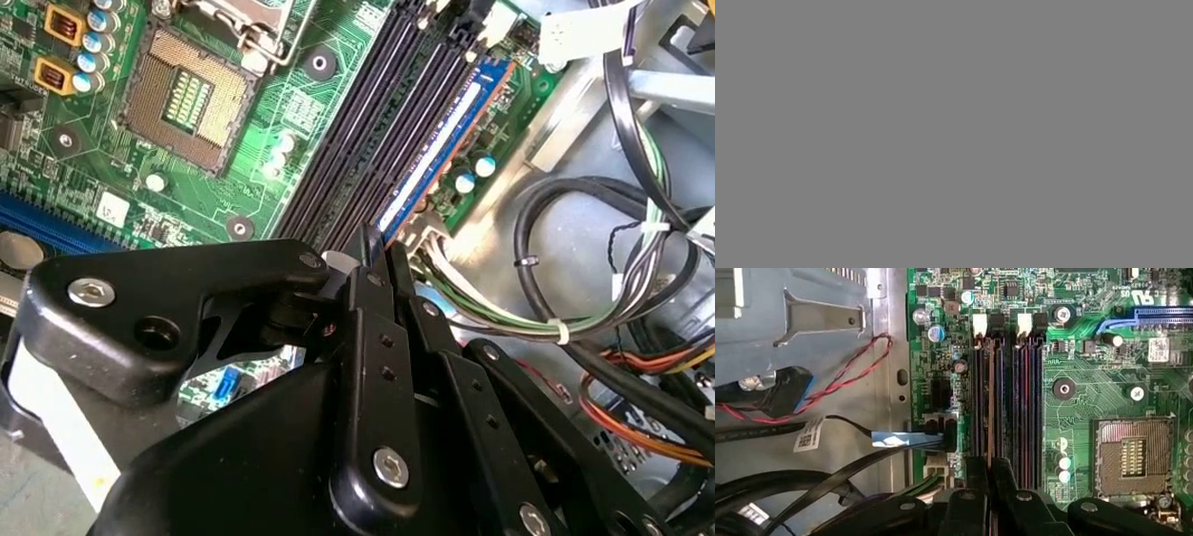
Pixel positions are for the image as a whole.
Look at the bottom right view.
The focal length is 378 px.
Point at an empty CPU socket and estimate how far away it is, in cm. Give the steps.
Pixel: (1132, 454)
Edges: (1096, 457), (1170, 457)
Size in pixels = 1170 - 1096 = 74 px
Actual size ≈ 4.1 cm
Depth = focal length × actual size / size in pixels = 378 × 4.1 / 74 = 20.9 cm
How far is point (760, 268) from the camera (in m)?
0.076
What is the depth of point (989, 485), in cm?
13.6
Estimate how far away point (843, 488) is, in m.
0.191
